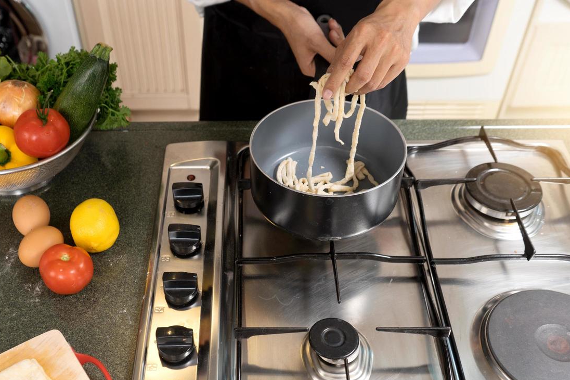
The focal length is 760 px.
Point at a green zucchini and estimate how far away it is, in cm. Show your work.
Position in the image: (84, 90)
Endpoints: (69, 138), (103, 44)
Size in the image = √((103 − 69)² + (138 − 44)²) = 100 px
Actual size ≈ 12.9 cm
Distance from the camera = focal length × actual size / size in the image = 760 × 12.9 / 100 = 98.0 cm
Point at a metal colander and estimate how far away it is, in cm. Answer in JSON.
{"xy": [11, 175], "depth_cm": 94.1}
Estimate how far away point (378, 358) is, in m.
0.80
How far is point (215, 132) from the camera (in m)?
1.08
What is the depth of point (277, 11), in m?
0.99
